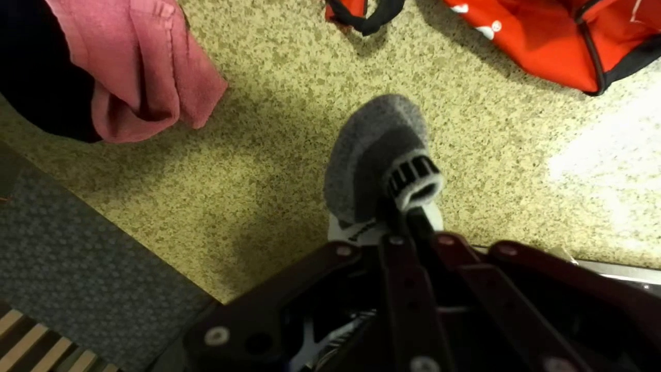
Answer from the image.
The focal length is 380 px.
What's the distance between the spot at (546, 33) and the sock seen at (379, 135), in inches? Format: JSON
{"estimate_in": 11.4}
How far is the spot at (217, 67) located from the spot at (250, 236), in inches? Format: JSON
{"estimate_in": 8.9}
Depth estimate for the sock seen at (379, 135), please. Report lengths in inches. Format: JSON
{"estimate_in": 6.1}
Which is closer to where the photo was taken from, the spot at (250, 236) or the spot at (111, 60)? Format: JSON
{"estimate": "spot at (111, 60)"}
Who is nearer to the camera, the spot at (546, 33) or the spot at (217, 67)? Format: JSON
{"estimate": "spot at (546, 33)"}
